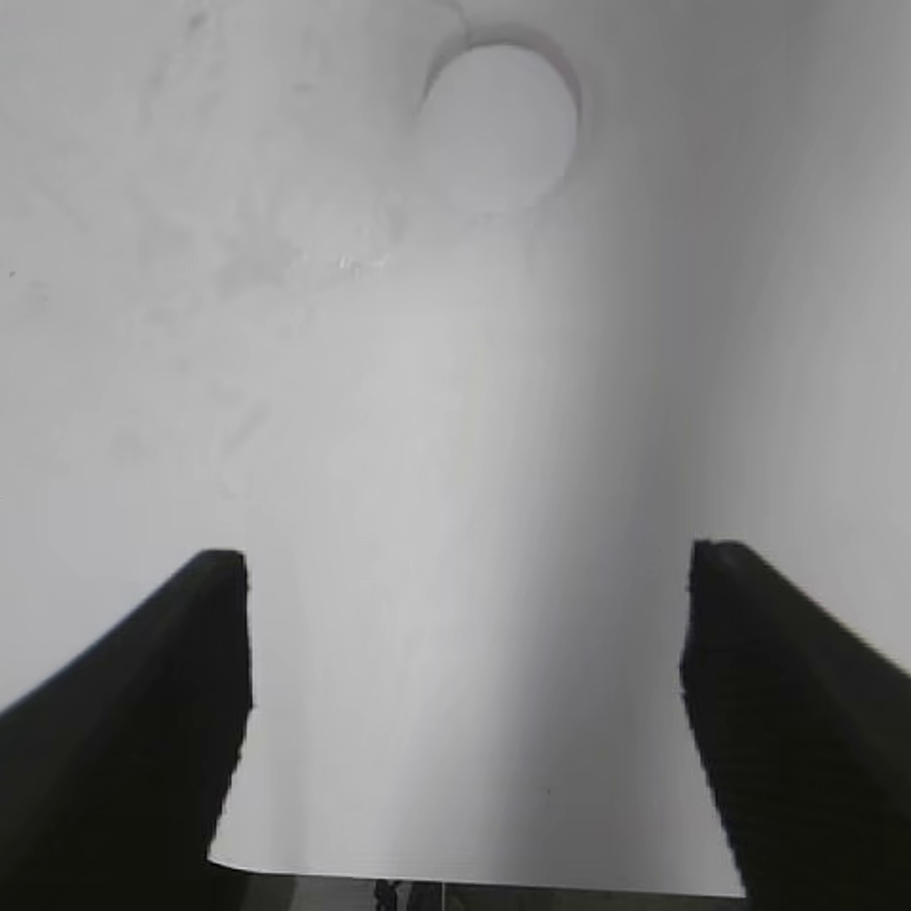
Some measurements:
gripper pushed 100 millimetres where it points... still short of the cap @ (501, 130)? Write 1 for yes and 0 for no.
1
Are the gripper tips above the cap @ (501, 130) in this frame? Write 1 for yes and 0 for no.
0
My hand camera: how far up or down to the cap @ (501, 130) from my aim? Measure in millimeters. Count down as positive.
-43
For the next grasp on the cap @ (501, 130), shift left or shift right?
right
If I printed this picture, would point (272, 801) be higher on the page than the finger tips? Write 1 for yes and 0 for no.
0
